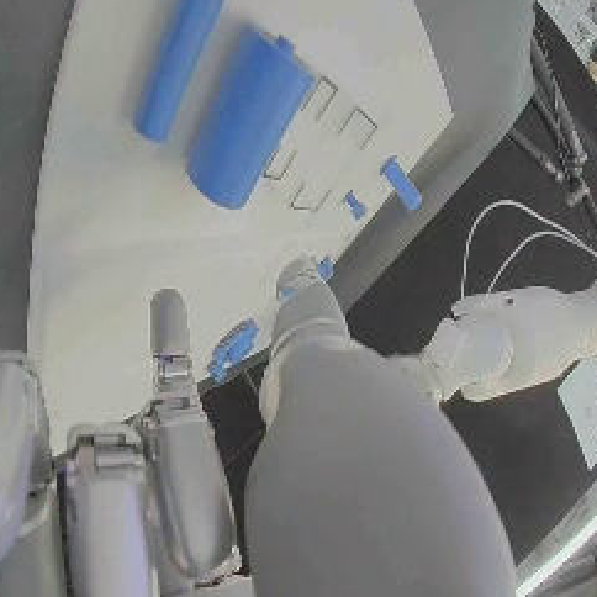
what depth is the surface at (178, 210) at
Roughly is fine. Answer in a sentence. -> The depth of the surface at (178, 210) is 17 cm.
Which object has the greater depth, the surface at (159, 45) or the surface at (529, 440)? Answer in a sentence. -> Looking at the surface at (159, 45) and the surface at (529, 440), the one further back is the surface at (529, 440).
Give me the depth of the surface at (218, 247). Roughly is fine. Answer in a sentence. -> In camera coordinates, the surface at (218, 247) has a depth of 23 cm.
Nearer to camera: the surface at (388, 136), or the surface at (62, 420)? Answer in a sentence. -> The nearer to the camera, of the surface at (388, 136) and the surface at (62, 420), is the surface at (62, 420).
Give me the range from the camera to the surface at (329, 35). Roughly is fine. Answer in a sentence. -> The surface at (329, 35) sits 16 cm from the camera.
How far apart, point to point, are the surface at (178, 210) and the surface at (218, 247)? Roughly is fine. Answer in a sentence. -> The actual distance between the surface at (178, 210) and the surface at (218, 247) is close to 6 cm.
